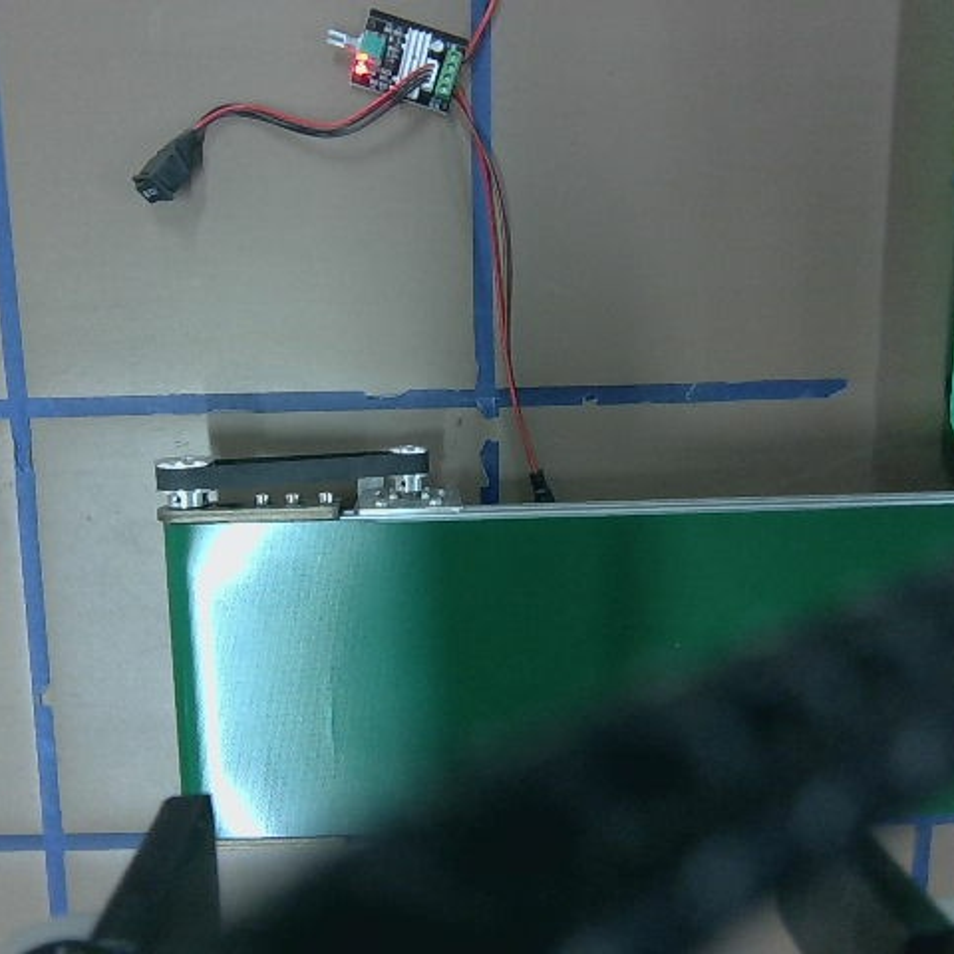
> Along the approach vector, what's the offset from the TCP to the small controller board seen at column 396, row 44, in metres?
0.310 m
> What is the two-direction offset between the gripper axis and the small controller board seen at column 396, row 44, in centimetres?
2.5 cm left / 23.3 cm up
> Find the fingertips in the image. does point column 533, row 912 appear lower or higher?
lower
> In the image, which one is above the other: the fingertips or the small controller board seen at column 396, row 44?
the small controller board seen at column 396, row 44
